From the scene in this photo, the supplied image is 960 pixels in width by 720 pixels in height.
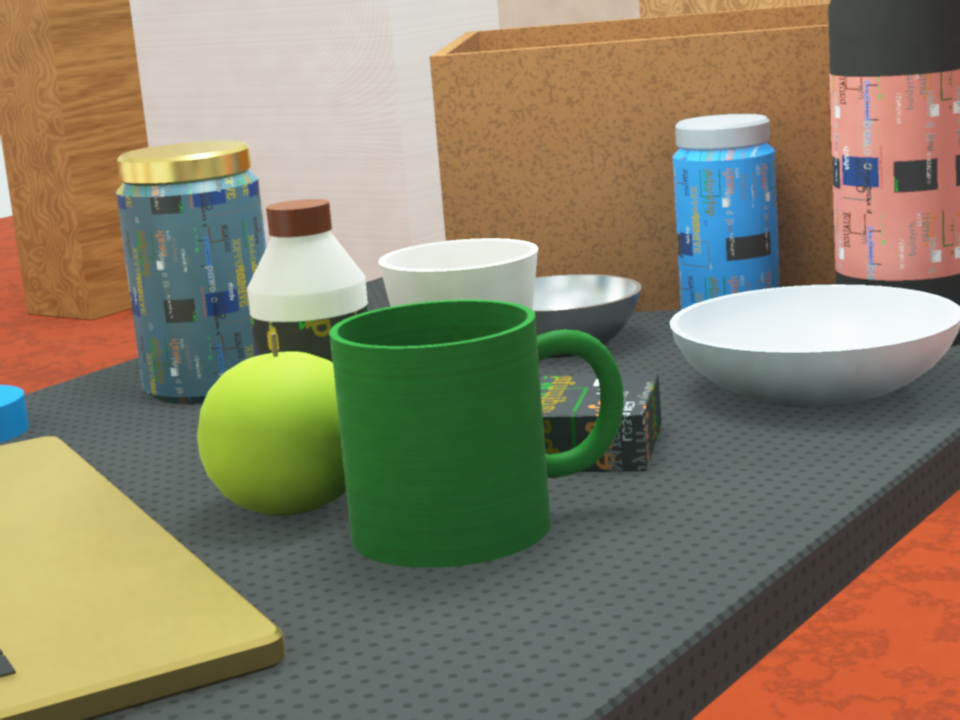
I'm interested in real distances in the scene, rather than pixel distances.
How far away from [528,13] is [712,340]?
5.322 meters

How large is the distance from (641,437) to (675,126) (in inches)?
12.20

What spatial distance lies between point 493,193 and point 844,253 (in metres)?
0.235

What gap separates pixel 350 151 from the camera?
96.06 inches

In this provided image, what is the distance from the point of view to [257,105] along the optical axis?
8.284 ft

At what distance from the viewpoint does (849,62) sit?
2.920 feet

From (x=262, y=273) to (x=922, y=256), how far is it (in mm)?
361

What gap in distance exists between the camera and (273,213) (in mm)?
773

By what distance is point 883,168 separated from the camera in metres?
0.891

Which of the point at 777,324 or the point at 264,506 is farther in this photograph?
the point at 777,324

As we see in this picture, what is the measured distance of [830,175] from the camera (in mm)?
1028

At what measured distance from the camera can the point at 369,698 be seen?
1.786ft

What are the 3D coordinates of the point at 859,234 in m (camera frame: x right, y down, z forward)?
(0.208, -0.069, 0.909)

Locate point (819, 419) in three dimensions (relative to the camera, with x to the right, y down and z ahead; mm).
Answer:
(164, 29, 803)

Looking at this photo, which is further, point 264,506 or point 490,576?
point 264,506

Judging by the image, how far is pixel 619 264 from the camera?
3.456 feet

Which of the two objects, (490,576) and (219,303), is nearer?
(490,576)
